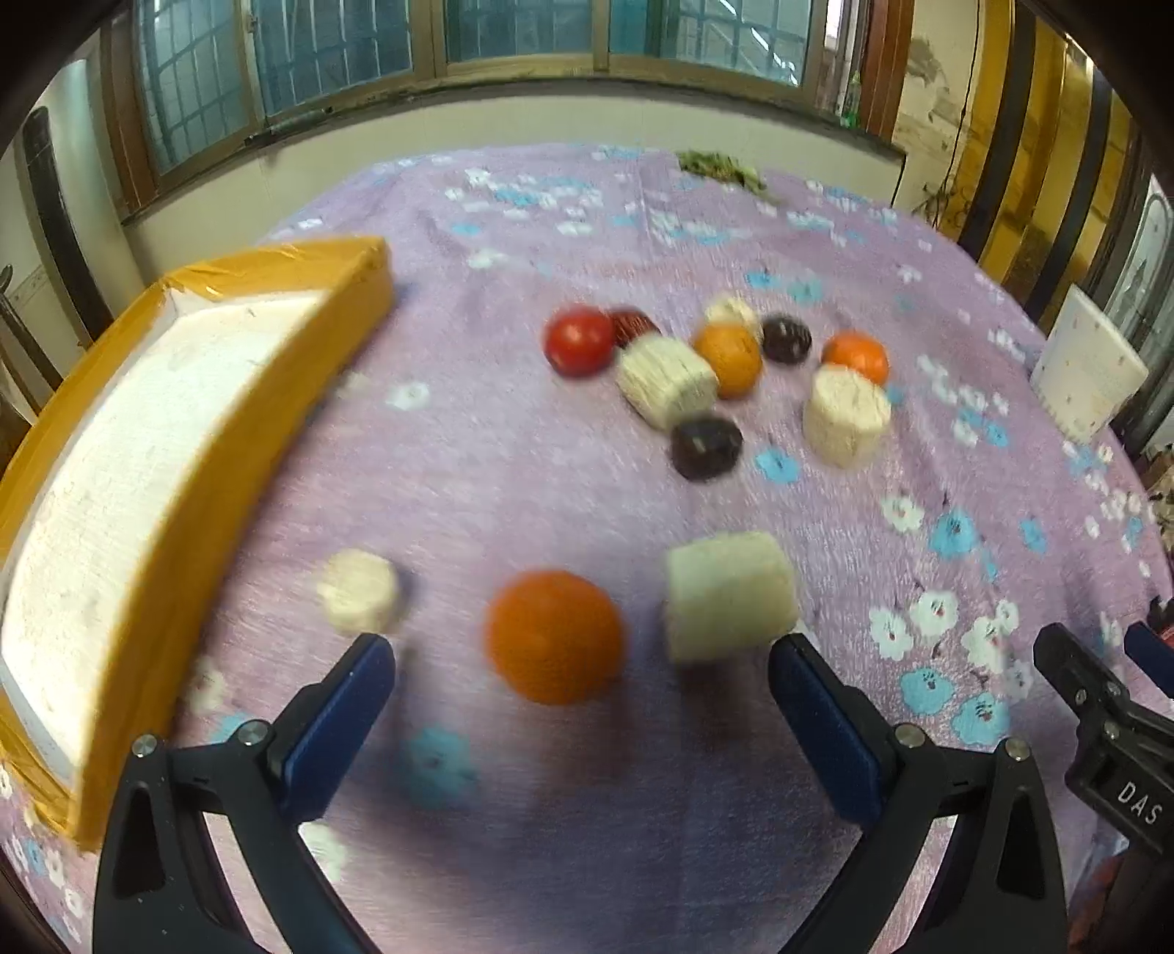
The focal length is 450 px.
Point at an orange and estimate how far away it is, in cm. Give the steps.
Location: (555, 635)
Opposite edges: (483, 638), (624, 638)
Span in pixels = 624 − 483 = 141 px
True span ≈ 3.3 cm
Distance from the camera = focal length × true span / span in pixels = 450 × 3.3 / 141 = 10.5 cm
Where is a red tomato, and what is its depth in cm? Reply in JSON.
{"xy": [580, 342], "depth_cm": 17.0}
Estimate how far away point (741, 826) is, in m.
0.092
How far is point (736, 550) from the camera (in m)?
0.101
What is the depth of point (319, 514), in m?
0.146
